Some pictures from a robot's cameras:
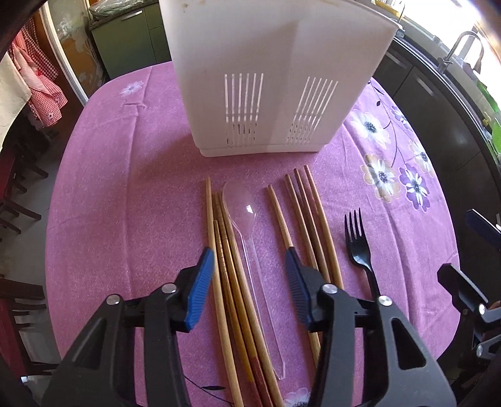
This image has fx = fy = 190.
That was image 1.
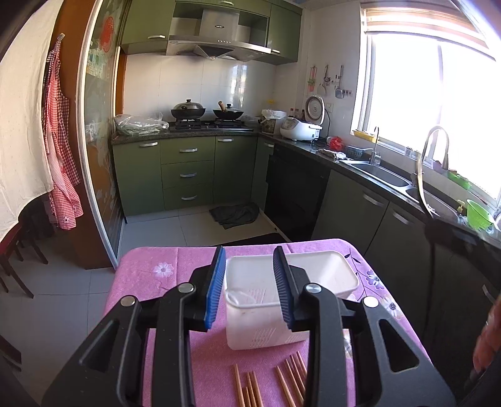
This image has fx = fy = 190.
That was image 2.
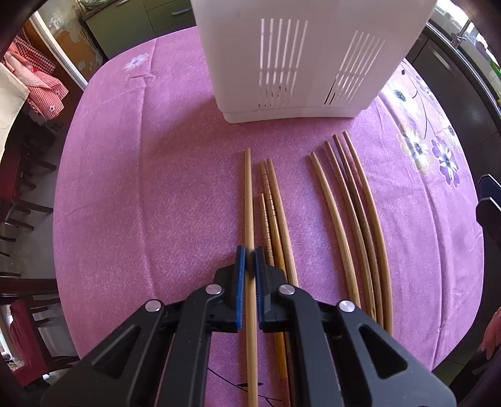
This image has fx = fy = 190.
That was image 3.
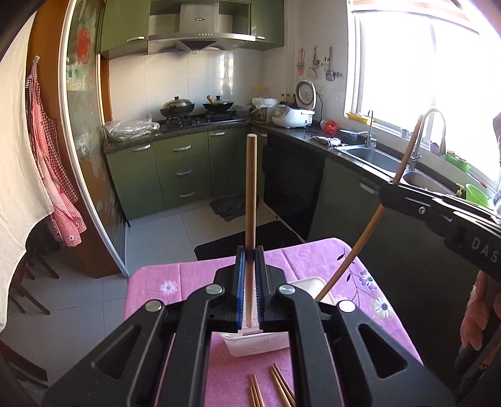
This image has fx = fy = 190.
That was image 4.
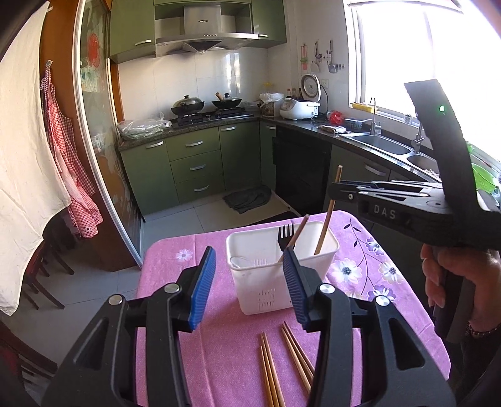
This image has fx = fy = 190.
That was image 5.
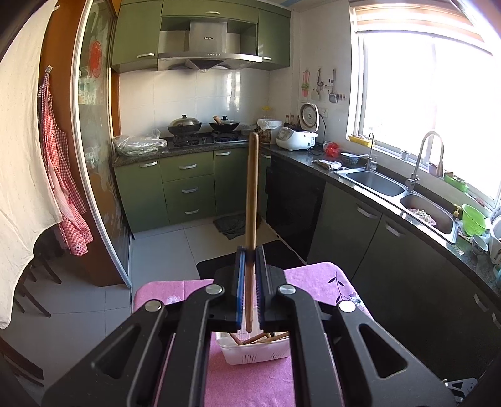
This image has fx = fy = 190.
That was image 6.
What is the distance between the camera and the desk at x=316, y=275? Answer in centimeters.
50.7 cm
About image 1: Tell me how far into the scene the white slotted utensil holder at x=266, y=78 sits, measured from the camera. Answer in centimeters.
10.1 cm
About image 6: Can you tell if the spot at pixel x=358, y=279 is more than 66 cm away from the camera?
Yes
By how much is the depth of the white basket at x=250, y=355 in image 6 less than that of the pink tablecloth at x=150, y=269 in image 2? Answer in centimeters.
10.2 cm
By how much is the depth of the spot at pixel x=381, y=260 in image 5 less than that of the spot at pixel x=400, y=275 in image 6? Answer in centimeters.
28.3 cm
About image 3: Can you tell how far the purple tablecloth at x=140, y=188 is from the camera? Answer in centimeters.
14.3 cm
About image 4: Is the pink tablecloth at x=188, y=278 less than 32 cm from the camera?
No
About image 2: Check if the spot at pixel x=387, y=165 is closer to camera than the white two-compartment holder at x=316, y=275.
No
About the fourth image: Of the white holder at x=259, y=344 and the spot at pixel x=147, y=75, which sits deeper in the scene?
The spot at pixel x=147, y=75
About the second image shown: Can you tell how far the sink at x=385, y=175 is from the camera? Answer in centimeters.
102.4 cm
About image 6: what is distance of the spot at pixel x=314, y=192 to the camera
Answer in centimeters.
115.1 cm
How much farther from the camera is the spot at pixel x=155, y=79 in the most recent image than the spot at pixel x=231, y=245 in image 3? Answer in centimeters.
134.9 cm
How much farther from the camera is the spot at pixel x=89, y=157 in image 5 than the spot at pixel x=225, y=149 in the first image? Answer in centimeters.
56.6 cm
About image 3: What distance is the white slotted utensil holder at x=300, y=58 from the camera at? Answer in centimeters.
8.6 cm
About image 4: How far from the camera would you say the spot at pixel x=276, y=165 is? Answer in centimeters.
145.0 cm
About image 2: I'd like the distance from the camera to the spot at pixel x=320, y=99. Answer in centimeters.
132.6 cm
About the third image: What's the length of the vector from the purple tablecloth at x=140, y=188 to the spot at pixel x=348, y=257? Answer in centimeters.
17.3 cm
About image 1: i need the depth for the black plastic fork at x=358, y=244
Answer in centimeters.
15.8 cm
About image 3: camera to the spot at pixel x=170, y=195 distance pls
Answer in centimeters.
14.1 cm
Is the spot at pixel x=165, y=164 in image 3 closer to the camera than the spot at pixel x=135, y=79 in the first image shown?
Yes
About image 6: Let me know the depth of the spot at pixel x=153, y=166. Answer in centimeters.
142.1 cm
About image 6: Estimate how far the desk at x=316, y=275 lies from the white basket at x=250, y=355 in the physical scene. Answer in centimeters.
32.8 cm
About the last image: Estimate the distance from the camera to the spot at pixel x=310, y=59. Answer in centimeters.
144.7 cm
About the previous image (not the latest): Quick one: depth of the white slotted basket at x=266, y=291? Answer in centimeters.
25.4 cm
